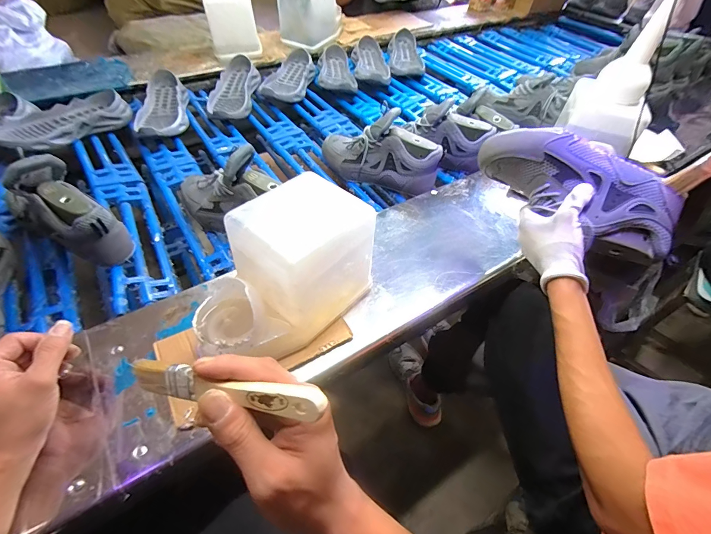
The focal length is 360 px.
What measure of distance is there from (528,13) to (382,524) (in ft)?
6.921

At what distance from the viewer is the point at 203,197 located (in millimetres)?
663

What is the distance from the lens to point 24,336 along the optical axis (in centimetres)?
38.7

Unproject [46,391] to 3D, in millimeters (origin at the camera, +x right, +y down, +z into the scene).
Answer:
(-320, 129, 369)

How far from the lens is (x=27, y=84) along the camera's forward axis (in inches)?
37.35

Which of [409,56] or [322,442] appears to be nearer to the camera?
[322,442]

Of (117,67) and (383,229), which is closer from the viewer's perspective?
(383,229)

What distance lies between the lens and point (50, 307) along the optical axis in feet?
1.792

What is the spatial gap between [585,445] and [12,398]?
1.929ft

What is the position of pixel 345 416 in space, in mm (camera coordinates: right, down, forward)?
(-30, 485, 1154)

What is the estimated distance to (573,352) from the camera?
1.351ft

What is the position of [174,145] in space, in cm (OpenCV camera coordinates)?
(-44.6, -29.9, 87.6)

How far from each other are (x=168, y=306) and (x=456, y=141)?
0.652 meters

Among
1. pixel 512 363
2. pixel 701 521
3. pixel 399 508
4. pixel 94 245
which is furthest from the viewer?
pixel 399 508

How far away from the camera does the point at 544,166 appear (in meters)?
0.491

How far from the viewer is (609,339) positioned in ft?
3.909

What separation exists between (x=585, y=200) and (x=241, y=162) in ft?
1.694

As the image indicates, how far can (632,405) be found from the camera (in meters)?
0.558

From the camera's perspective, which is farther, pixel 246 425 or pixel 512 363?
pixel 512 363

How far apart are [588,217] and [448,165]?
0.393 m

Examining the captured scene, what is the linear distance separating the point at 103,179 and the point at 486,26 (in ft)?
5.088

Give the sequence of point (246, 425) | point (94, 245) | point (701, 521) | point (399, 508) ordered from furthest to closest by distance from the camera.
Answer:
point (399, 508) > point (94, 245) > point (701, 521) > point (246, 425)

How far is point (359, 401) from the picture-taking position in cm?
118.4
